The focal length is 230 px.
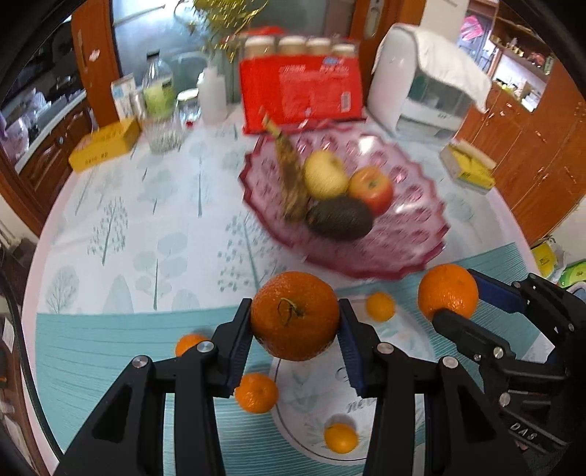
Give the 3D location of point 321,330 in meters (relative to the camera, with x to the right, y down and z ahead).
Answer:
(0.013, 0.037, 0.095)

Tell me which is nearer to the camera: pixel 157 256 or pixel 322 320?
pixel 322 320

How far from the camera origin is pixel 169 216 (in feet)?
0.96

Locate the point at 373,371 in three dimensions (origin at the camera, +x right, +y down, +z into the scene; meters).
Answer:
(0.030, 0.045, 0.069)

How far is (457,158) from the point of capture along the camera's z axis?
384mm

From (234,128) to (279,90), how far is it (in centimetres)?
13.2

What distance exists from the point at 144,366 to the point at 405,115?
1.879 ft

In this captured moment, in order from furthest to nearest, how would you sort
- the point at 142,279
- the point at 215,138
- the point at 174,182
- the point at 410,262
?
the point at 215,138, the point at 174,182, the point at 142,279, the point at 410,262

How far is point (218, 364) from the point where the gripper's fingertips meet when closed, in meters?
0.06

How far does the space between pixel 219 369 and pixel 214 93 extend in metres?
0.50

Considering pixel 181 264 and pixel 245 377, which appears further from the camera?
pixel 181 264

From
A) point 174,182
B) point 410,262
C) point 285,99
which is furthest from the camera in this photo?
point 285,99

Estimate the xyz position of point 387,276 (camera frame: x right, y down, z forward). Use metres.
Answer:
(0.090, 0.027, 0.198)

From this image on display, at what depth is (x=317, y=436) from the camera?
173 mm

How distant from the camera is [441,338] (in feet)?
0.77

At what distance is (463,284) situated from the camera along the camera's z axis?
0.373 ft

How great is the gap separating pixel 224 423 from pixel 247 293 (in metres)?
0.15

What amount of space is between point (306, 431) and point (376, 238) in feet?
0.83

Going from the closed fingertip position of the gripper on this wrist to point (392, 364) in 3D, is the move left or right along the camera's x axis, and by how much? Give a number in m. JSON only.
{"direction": "right", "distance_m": 0.037}

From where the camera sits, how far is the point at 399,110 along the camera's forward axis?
0.39m

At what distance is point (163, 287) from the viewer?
240mm

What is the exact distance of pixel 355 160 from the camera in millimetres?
347

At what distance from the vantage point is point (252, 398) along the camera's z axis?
0.536 ft

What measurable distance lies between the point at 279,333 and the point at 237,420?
0.560 ft

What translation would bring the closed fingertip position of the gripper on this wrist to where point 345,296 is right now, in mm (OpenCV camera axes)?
(64, 22, 128)

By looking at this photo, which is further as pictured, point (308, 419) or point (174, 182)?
point (174, 182)

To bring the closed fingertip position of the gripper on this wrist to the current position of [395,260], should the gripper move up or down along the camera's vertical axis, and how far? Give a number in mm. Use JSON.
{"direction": "up", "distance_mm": 21}
